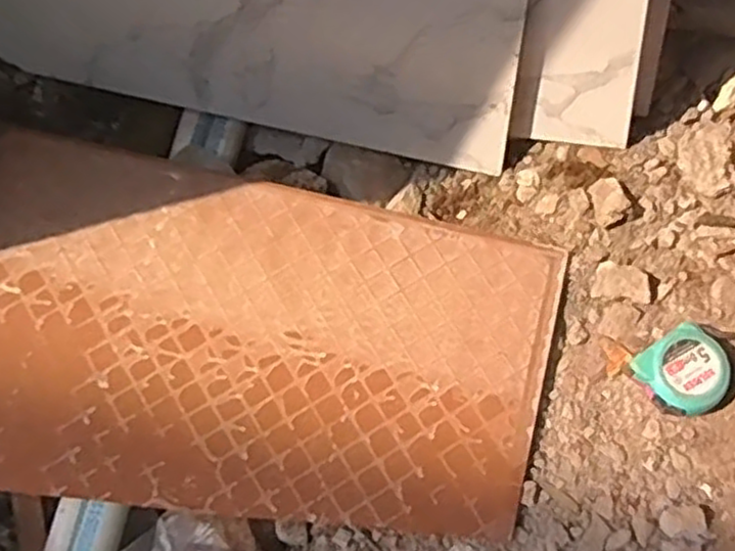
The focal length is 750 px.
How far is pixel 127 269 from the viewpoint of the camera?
2.104 ft

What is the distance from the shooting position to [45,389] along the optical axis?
24.28 inches

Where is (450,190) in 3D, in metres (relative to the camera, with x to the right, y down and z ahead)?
(0.080, -0.079, 0.708)

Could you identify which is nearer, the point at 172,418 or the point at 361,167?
the point at 172,418

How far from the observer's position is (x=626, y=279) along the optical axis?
0.593m

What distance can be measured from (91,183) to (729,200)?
1.760 ft

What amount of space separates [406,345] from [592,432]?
16.5cm

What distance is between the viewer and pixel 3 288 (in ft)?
2.108

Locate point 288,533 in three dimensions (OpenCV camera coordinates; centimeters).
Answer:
(-6.2, 21.0, 61.7)

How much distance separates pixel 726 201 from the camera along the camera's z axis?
616 millimetres

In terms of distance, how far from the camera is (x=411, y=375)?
0.598 metres

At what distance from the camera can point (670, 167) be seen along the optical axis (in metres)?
0.633

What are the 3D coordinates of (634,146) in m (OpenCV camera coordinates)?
(0.234, -0.113, 0.640)

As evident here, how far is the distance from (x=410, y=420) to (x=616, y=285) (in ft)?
0.657

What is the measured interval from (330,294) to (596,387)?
0.750 feet

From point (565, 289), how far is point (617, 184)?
0.103 meters

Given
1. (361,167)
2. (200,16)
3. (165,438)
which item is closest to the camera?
(165,438)

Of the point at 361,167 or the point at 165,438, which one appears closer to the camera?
the point at 165,438

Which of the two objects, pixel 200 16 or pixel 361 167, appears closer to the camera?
pixel 200 16

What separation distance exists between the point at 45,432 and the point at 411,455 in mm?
278

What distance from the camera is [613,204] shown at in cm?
60.9

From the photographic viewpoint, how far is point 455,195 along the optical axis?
0.704 metres

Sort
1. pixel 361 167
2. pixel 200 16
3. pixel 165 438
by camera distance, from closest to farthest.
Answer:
pixel 165 438
pixel 200 16
pixel 361 167
